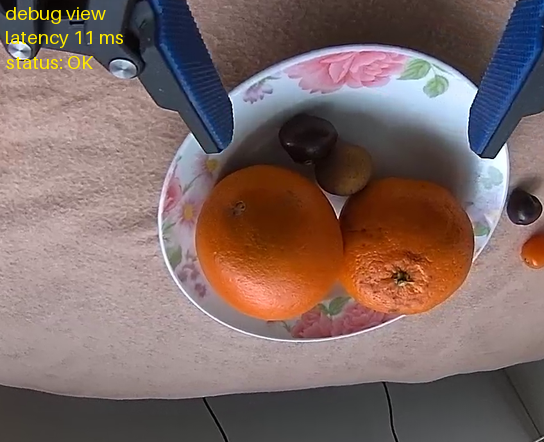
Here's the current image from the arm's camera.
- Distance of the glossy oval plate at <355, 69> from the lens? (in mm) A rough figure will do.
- 145 mm
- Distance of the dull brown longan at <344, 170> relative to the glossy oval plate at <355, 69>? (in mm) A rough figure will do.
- 48 mm
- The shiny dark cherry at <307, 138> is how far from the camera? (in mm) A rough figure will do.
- 166 mm
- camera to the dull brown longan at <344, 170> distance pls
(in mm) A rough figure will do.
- 176 mm
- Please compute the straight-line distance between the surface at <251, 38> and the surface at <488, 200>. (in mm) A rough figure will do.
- 149 mm
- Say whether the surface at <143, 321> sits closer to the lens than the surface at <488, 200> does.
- No
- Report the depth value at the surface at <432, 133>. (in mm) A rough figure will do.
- 180 mm
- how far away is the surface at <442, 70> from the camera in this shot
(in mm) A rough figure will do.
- 141 mm
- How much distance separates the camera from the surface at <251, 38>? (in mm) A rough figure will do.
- 155 mm
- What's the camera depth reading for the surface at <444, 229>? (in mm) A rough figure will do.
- 167 mm
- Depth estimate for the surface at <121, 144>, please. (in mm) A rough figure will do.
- 178 mm
